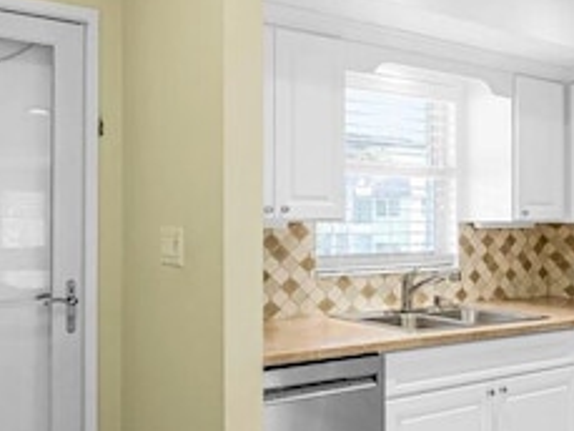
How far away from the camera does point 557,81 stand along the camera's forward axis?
3819 millimetres

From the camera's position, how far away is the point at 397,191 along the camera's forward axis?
11.5 feet

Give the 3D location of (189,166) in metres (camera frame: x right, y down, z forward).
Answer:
(-0.31, -0.15, 2.17)

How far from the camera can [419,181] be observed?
3.59 m

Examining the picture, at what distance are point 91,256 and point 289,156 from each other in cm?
86

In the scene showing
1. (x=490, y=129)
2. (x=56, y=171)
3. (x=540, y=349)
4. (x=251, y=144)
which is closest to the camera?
(x=251, y=144)

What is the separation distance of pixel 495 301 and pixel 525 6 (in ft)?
5.18

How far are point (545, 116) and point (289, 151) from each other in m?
1.72

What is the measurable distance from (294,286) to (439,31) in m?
1.30

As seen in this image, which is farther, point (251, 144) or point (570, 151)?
point (570, 151)

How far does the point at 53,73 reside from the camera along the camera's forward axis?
2581mm

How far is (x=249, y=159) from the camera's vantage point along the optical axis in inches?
79.7

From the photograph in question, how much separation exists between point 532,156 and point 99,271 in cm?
232

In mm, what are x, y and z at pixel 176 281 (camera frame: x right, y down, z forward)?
(-361, 216, 2251)

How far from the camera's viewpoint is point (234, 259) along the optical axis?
1.98 m

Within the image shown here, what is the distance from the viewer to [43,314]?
2.56m

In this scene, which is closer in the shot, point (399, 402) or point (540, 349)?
point (399, 402)

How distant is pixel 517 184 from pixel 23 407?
8.34ft

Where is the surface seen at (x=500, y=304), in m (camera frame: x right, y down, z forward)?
(1.15, 0.48, 3.76)

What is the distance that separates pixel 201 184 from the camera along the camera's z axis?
2.10 m

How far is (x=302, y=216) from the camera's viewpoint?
2772 mm

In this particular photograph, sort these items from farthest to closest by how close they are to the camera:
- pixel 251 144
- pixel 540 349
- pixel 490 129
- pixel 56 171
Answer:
1. pixel 490 129
2. pixel 540 349
3. pixel 56 171
4. pixel 251 144
